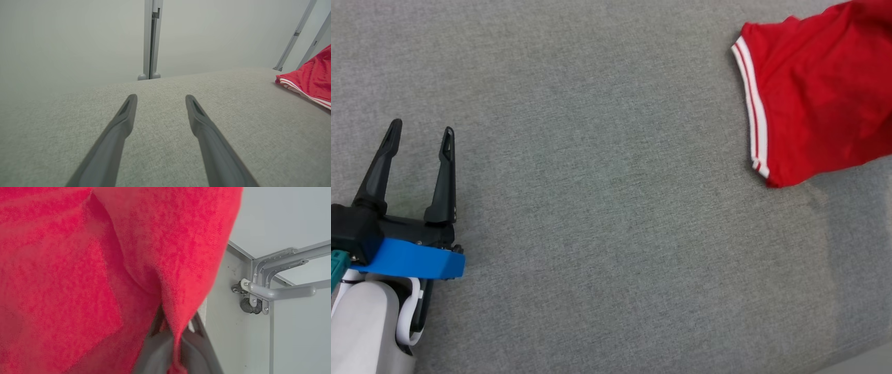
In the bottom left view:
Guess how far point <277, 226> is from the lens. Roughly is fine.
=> 66cm
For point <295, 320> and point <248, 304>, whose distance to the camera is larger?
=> point <248, 304>
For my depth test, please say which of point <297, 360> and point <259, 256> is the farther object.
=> point <259, 256>
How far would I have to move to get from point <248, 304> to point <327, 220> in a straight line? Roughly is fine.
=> 37cm
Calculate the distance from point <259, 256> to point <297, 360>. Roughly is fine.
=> 40cm
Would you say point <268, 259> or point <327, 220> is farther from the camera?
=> point <268, 259>
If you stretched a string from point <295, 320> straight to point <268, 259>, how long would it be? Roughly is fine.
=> 25cm
